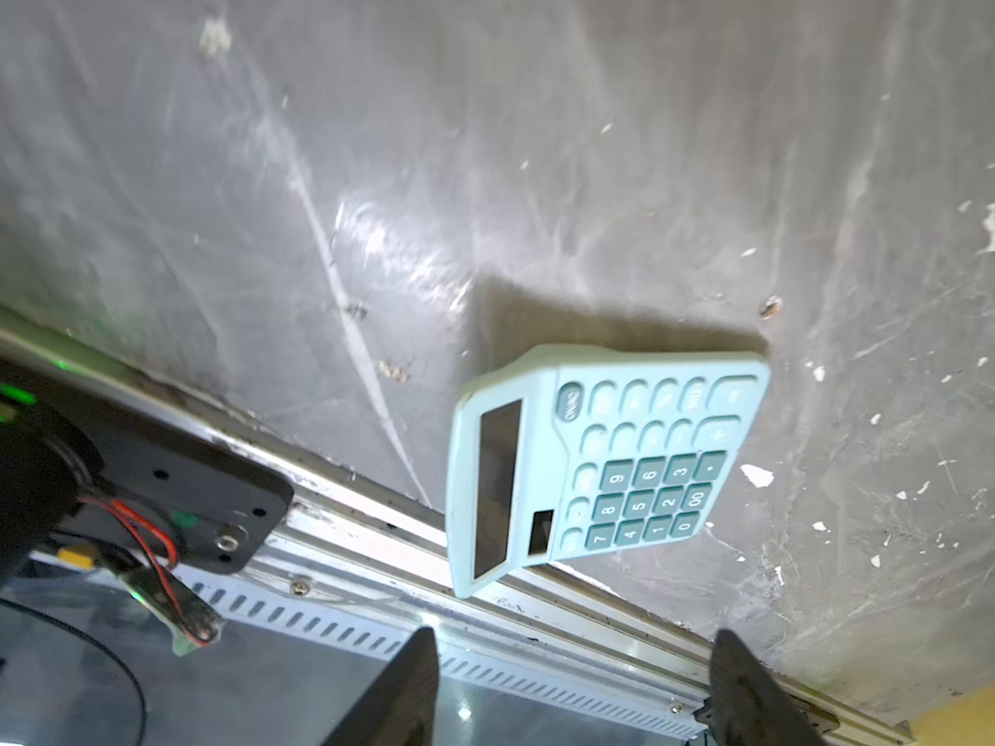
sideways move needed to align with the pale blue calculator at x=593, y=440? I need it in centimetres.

It comes to 1.2 cm right.

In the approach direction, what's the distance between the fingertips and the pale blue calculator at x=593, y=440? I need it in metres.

I'd say 0.108 m.

